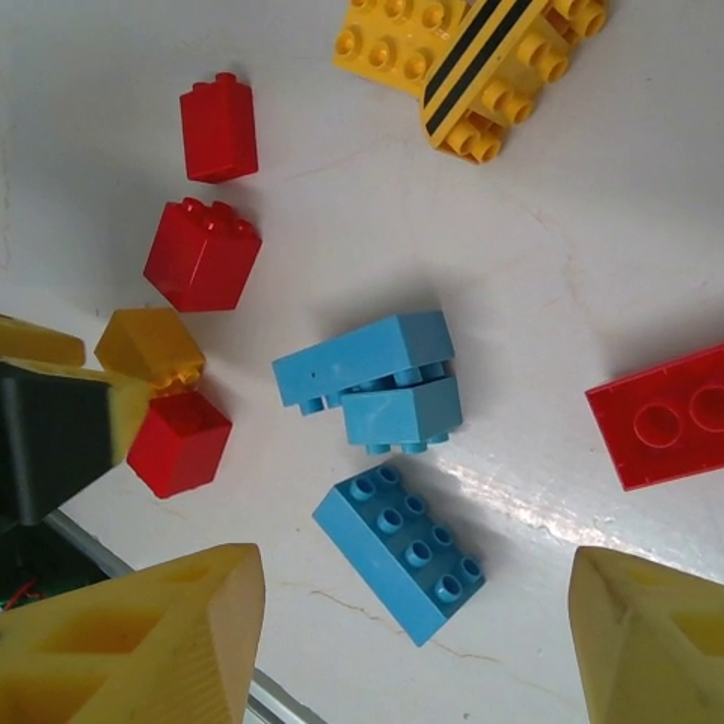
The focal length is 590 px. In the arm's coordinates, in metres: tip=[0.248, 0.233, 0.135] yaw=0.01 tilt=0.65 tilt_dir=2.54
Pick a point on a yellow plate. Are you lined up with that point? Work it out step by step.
Yellow plate: pixel (397, 41)
Where the gripper would land if lowered vertically: (608, 429)
Offset right in the image ~ -0.071 m
Offset up in the image ~ 0.130 m
Image right, in the arm's axes = (cos(yaw), sin(yaw)) = (cos(0.01), sin(0.01)) = (1.000, 0.010)
Image up, in the arm's axes = (-sin(yaw), cos(yaw)) = (-0.010, 1.000)
Move = offset right * image right + offset up * image up = -0.071 * (1.000, 0.010) + 0.130 * (-0.010, 1.000) = (-0.072, 0.129) m
Goal = tip + move = (0.248, 0.233) + (-0.072, 0.129) = (0.176, 0.362) m
Length of the move = sqrt((-0.072)**2 + 0.129**2) = 0.148 m
Lined up (within 0.02 m)? 0.148 >= 0.02, so no
